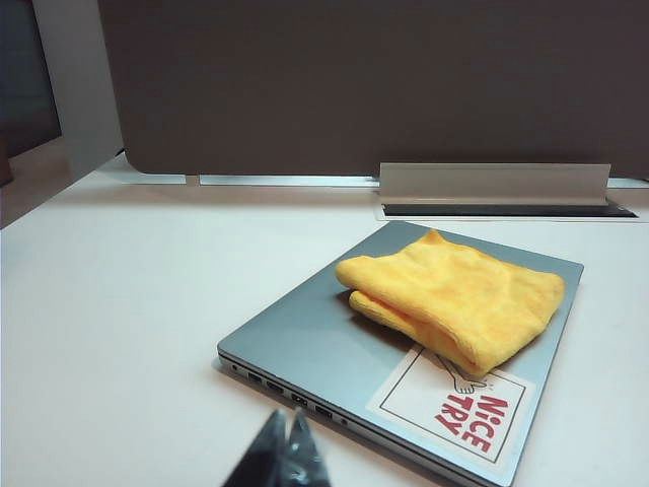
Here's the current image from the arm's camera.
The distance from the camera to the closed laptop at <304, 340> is 37.3 cm.
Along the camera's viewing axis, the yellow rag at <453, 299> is 38.6 cm out.
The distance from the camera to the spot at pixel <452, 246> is 48.3 cm.
